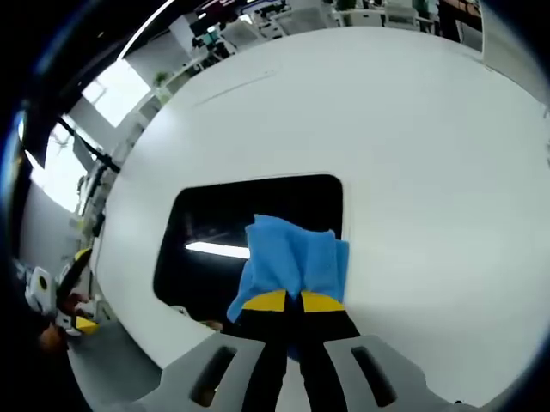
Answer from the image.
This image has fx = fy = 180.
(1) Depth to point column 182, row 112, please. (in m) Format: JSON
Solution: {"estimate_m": 0.452}
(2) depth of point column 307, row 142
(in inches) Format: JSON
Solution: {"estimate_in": 7.8}
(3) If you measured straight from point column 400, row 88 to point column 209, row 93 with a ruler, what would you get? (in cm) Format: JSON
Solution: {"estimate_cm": 50.6}
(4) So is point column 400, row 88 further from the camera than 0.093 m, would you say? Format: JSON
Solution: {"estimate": true}
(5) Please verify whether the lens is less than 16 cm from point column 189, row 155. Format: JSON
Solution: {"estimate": false}
